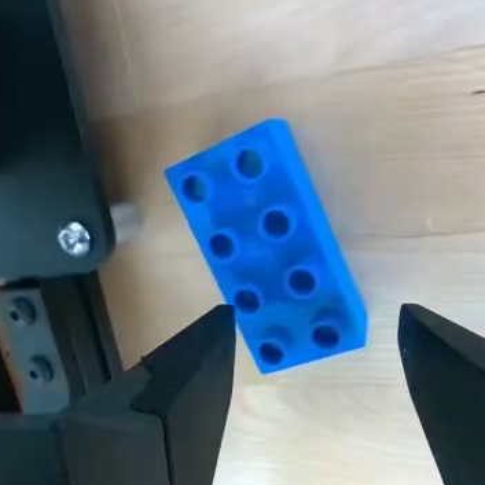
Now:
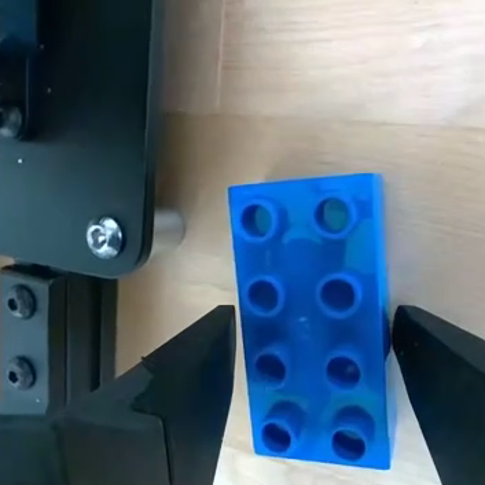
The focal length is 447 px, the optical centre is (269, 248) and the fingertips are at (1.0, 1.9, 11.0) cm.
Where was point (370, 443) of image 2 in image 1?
[342, 330]
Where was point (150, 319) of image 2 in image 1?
[134, 296]
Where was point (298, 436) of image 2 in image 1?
[288, 347]
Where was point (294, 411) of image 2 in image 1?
[279, 330]
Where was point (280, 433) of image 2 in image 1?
[274, 350]
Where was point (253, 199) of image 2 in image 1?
[186, 173]
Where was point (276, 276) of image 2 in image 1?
[226, 228]
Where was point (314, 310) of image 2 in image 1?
[262, 242]
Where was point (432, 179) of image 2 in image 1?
[328, 118]
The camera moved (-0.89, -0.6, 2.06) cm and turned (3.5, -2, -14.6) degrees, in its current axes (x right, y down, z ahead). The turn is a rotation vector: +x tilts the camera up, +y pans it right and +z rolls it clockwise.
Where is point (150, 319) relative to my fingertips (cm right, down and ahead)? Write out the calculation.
In image 1: (134, 296)
Lens distortion: small
Without the rotation = (134, 296) rotated by (-3.5, 2, 14.6) degrees = (139, 289)
Parallax in y = 289 − 319 = -30 px
Pixels from centre = 289 − 248 = 41 px
Depth = (focal length × move down − pixels from centre × move ahead) ÷ parallax = (447 × (-0.6) − 41 × 2.06) ÷ (-30) = (-268.2 − 84.46) ÷ (-30) = -352.66 ÷ (-30) = 11.8 cm
Right of the camera = (x − centre x) × depth ÷ focal length = (150 − 269) × 11.8 ÷ 447 = -3.1 cm
Down from the camera = (y − centre y) × depth ÷ focal length = (319 − 248) × 11.8 ÷ 447 = 1.9 cm
From the fingertips = (right, down, depth) − fingertips = (-3.1, 1.9, 11.8) − (1.0, 1.9, 11.0) = (-4.1, 0.0, 0.8) cm
Is that point where the fingertips would close? maybe
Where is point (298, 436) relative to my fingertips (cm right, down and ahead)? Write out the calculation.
In image 1: (288, 347)
Lens distortion: small
Without the rotation = (288, 347) rotated by (-3.5, 2, 14.6) degrees = (274, 380)
Parallax in y = 380 − 436 = -56 px
Pixels from centre = 380 − 248 = 132 px
Depth = (focal length × move down − pixels from centre × move ahead) ÷ parallax = (447 × (-0.6) − 132 × 2.06) ÷ (-56) = (-268.2 − 271.92) ÷ (-56) = -540.12 ÷ (-56) = 9.6 cm
Right of the camera = (x − centre x) × depth ÷ focal length = (298 − 269) × 9.6 ÷ 447 = 0.6 cm
Down from the camera = (y − centre y) × depth ÷ focal length = (436 − 248) × 9.6 ÷ 447 = 4.0 cm
From the fingertips = (right, down, depth) − fingertips = (0.6, 4.0, 9.6) − (1.0, 1.9, 11.0) = (-0.4, 2.1, -1.4) cm
Is that point where the fingertips would close? maybe
